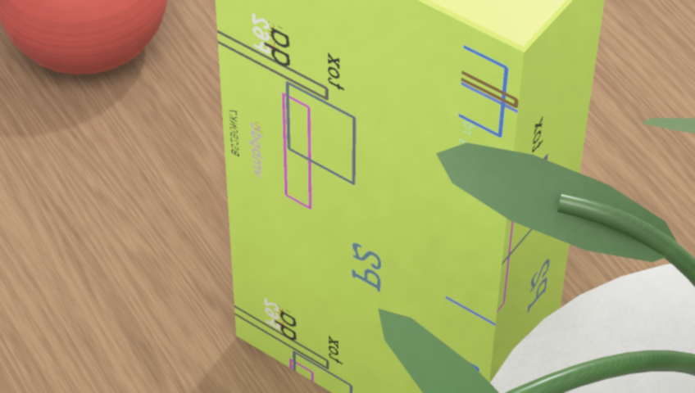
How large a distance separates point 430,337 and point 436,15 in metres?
0.13

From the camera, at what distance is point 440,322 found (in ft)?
1.75

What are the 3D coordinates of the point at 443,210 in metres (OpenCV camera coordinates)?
(0.025, 0.003, 0.497)

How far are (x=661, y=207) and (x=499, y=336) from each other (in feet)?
0.46

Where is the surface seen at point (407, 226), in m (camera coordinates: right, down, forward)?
(0.016, 0.008, 0.512)

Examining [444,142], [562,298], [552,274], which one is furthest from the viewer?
[562,298]

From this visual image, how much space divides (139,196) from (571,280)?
0.14 meters

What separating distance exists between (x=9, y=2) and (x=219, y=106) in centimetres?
8.0

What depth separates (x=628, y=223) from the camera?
0.37 m

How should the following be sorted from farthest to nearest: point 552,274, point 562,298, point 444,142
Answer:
1. point 562,298
2. point 552,274
3. point 444,142

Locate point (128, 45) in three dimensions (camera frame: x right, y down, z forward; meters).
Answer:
(-0.074, -0.051, 0.659)

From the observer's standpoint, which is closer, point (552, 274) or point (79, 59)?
point (552, 274)

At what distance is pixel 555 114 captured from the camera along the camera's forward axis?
18.81 inches

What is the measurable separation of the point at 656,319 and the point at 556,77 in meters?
0.06

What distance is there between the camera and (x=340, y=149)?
1.666ft

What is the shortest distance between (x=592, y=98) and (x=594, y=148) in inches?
0.93

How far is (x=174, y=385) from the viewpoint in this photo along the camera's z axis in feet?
1.96

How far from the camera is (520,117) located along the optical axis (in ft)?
1.50

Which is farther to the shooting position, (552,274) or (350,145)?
(552,274)

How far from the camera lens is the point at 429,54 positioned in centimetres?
46.0

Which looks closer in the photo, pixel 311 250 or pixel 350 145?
pixel 350 145

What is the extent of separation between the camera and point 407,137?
19.16 inches

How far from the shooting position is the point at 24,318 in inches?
24.13
